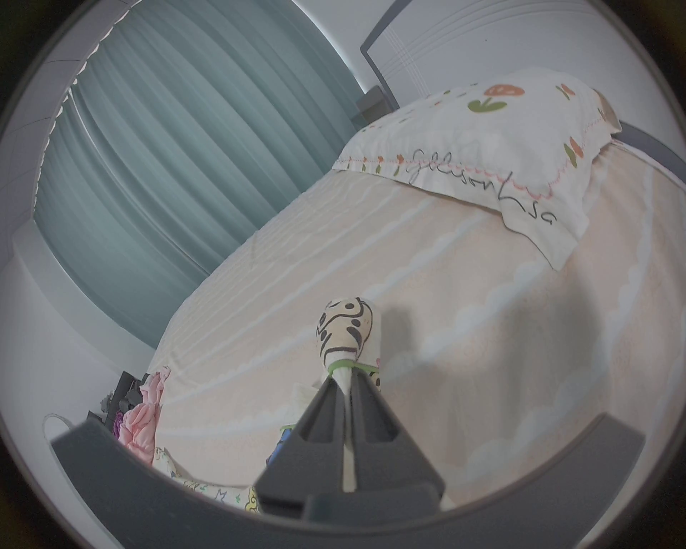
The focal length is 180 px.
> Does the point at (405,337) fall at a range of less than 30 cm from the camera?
yes
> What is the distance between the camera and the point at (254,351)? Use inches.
8.8 in
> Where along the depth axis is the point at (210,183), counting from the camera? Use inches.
37.4 in
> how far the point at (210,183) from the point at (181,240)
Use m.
0.486 m
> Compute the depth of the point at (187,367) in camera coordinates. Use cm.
33.5 cm
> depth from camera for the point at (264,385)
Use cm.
17.5 cm
